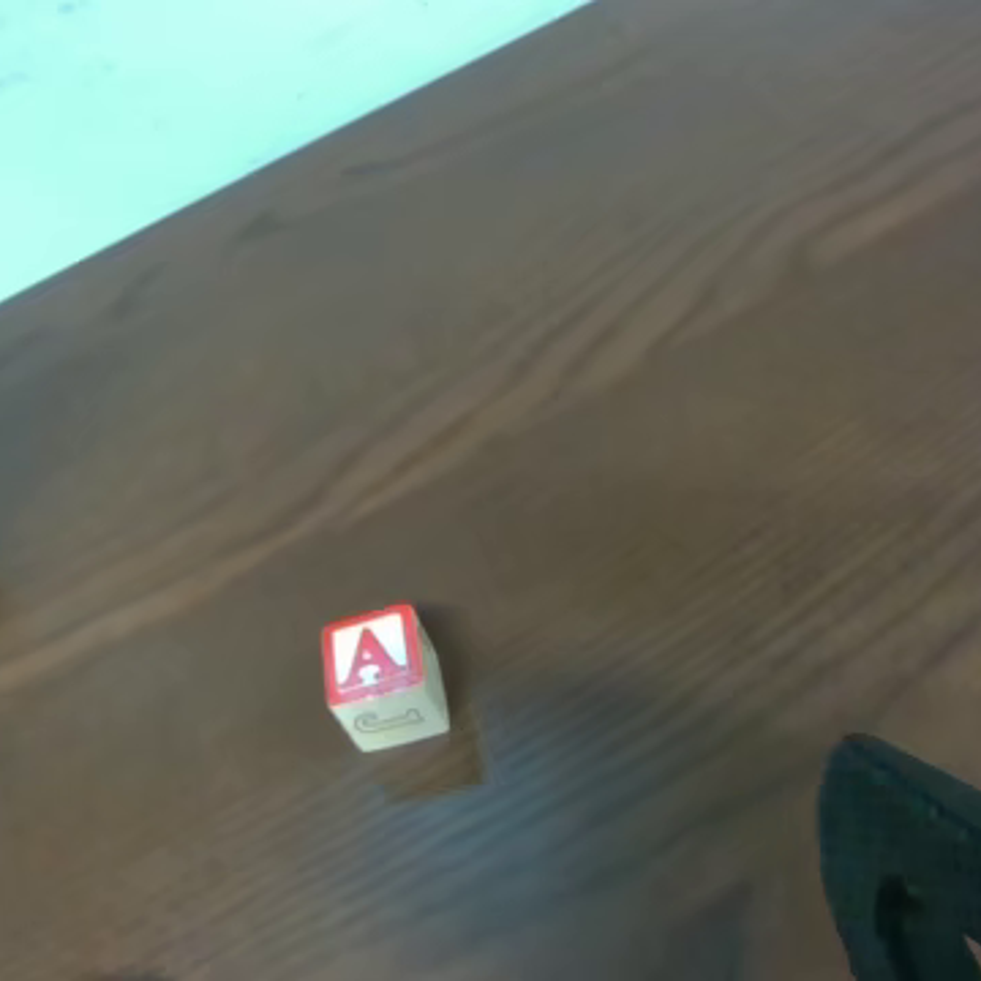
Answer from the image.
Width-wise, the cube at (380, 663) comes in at 3.3 cm.
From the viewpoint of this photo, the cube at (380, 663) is 26.1 cm away.
